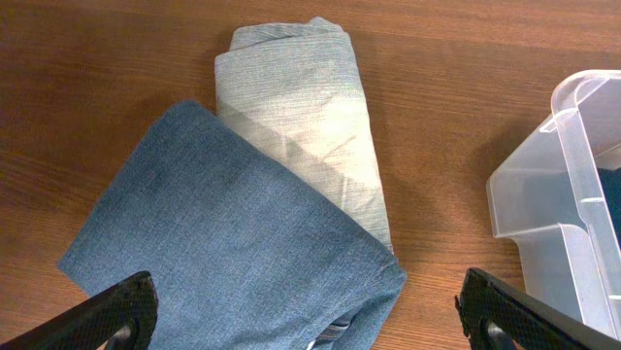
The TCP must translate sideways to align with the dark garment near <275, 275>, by 2.5 centimeters left.
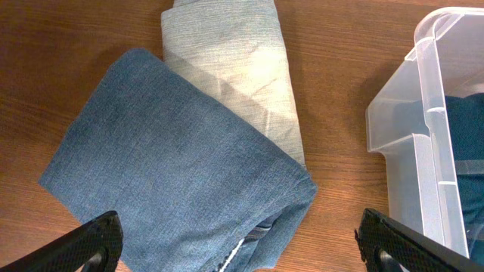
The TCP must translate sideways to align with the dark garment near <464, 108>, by 21.9 centimeters right.
